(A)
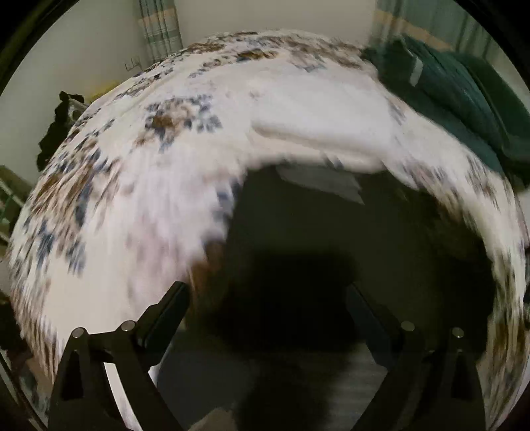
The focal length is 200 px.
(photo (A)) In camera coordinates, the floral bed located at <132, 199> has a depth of 0.27 metres.
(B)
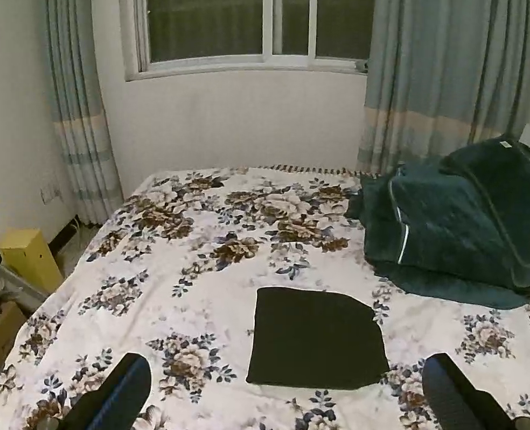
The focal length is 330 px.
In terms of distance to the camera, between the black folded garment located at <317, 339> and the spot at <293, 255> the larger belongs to the spot at <293, 255>.
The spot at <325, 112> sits 1.61 metres from the camera.
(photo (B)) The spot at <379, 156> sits 1.58 metres from the camera.
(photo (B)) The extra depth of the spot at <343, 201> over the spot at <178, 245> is 0.19 metres.
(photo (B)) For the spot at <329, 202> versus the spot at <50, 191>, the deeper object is the spot at <50, 191>.
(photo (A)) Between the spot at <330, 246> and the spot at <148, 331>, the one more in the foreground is the spot at <148, 331>.
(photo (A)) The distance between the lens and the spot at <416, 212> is 0.27 metres.
